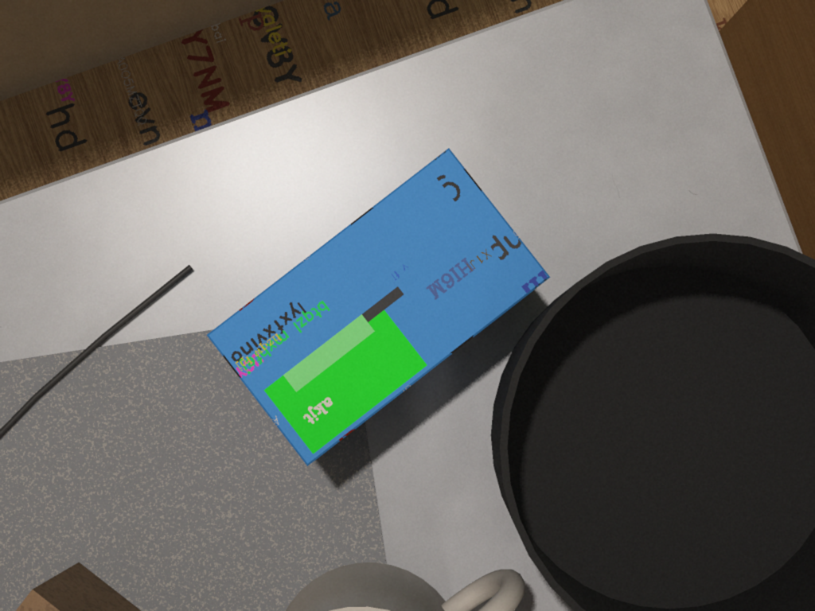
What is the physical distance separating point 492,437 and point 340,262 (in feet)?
0.376

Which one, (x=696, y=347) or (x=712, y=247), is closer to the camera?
(x=712, y=247)

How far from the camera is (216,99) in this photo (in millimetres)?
1295

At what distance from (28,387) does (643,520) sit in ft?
0.962

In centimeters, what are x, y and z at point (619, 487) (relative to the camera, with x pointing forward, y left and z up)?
(60.1, -9.8, -8.4)

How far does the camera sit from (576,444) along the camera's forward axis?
602 mm

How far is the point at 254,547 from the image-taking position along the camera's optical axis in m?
0.602

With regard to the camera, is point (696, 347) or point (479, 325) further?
point (696, 347)

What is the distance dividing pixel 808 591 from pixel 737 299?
13.7 cm

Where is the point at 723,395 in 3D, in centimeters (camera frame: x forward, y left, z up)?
(60.3, -14.7, -4.2)

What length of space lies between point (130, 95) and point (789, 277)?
0.887 metres

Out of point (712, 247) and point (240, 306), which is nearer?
point (712, 247)

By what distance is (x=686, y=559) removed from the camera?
23.61 inches

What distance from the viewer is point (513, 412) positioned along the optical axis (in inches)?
23.74

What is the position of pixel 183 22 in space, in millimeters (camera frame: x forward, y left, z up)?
(1258, 217, 274)

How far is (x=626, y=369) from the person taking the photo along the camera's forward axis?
604 millimetres

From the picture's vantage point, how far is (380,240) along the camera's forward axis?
536 millimetres

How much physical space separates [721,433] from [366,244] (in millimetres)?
195

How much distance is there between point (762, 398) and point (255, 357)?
239mm

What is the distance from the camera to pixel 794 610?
0.543 metres

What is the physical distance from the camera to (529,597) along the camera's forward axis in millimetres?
603
